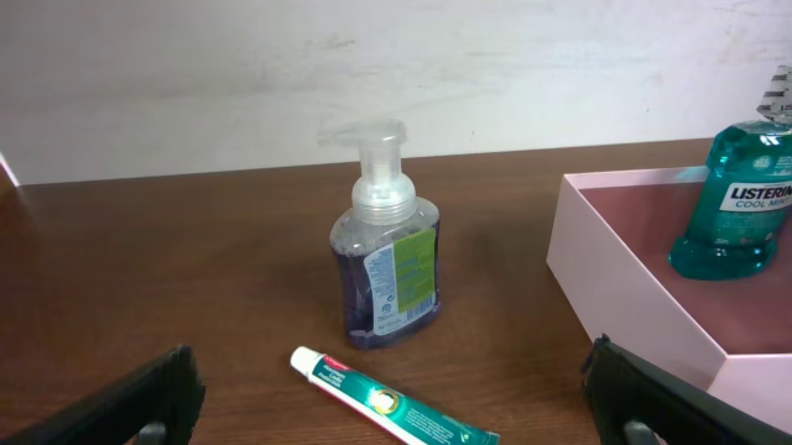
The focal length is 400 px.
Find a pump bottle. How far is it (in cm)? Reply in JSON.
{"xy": [386, 247], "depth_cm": 25.6}
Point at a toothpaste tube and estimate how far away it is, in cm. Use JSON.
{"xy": [396, 402], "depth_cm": 24.8}
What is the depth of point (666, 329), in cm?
21.1
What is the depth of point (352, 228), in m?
0.260
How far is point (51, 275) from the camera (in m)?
0.408
